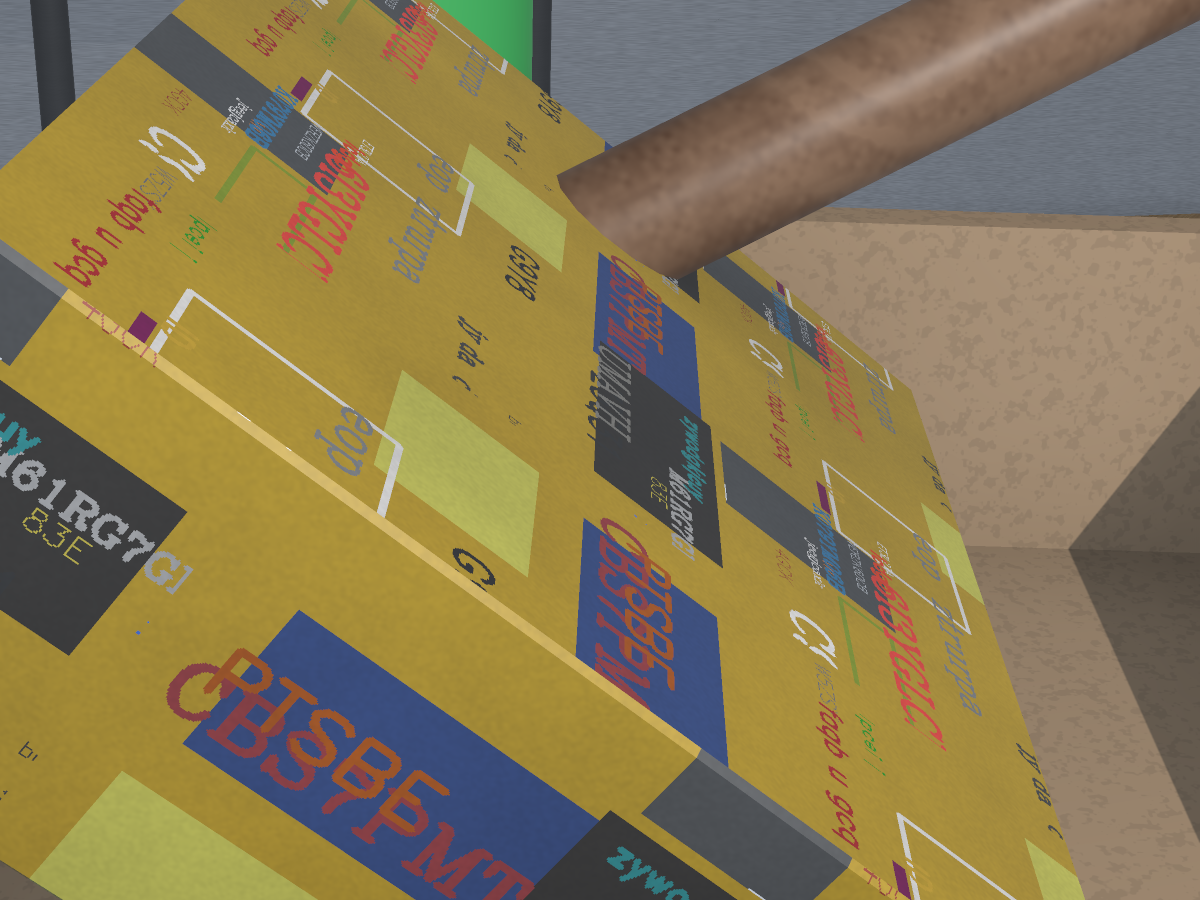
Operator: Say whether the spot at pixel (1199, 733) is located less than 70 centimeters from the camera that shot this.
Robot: Yes.
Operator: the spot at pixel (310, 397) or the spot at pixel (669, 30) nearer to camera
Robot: the spot at pixel (310, 397)
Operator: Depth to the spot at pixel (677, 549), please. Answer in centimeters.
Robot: It's 23.1 centimeters away.
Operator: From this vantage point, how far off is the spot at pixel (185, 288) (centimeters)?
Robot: 19.2 centimeters or so.
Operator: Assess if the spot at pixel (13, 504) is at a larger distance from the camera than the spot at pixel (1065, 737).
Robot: No.
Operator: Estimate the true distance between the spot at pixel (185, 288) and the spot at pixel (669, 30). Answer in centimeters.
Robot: Around 278.3 centimeters.
